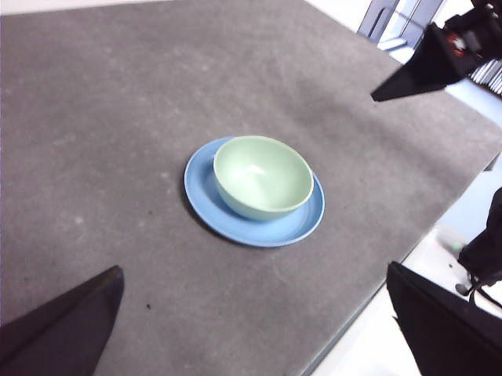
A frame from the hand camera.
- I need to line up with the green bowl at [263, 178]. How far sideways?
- 0.9 cm to the right
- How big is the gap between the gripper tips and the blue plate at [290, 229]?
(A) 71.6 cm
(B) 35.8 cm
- (B)
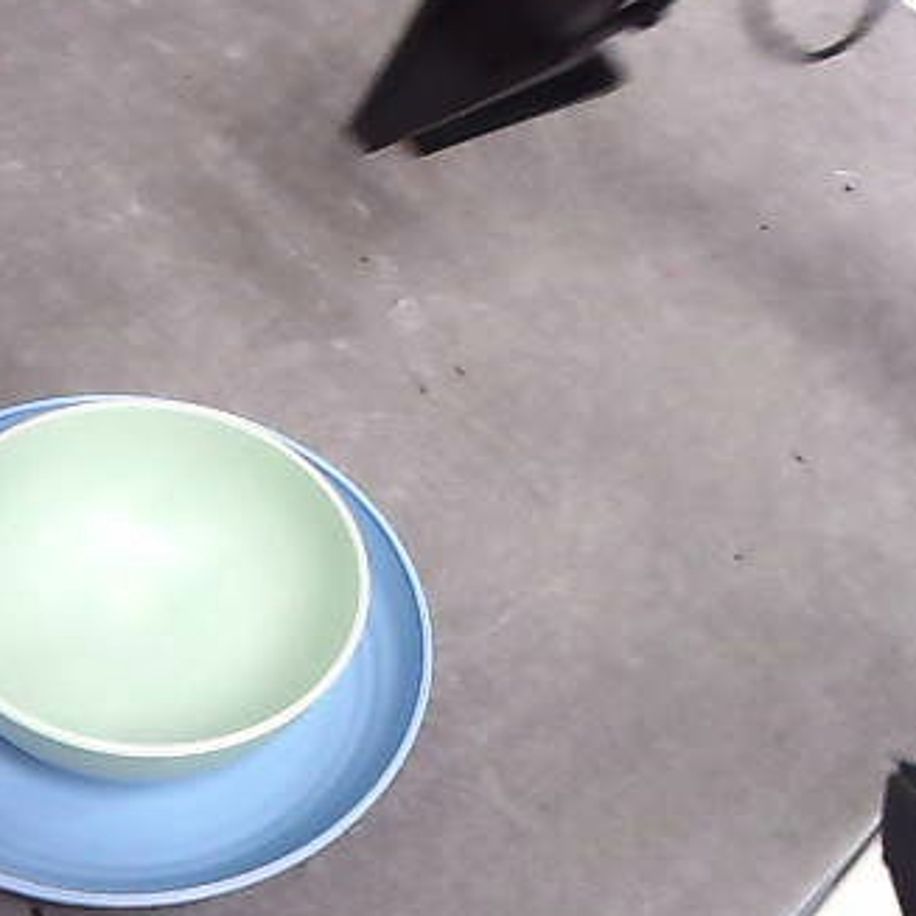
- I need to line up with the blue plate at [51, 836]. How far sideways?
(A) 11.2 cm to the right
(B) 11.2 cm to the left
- (B)
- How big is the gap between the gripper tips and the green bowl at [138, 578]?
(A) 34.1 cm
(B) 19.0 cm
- (A)
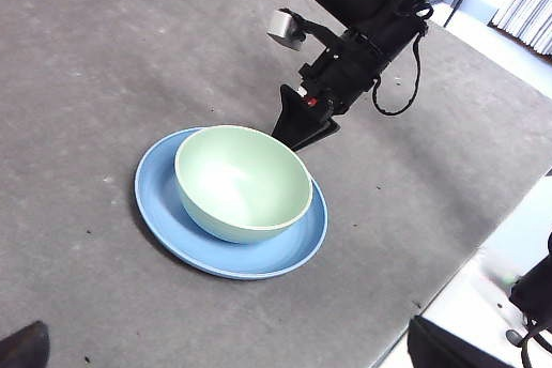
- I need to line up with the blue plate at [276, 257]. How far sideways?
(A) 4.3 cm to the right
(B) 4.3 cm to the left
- (A)
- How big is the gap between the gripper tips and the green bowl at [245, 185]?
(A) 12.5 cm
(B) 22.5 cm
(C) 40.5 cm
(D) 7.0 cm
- (C)
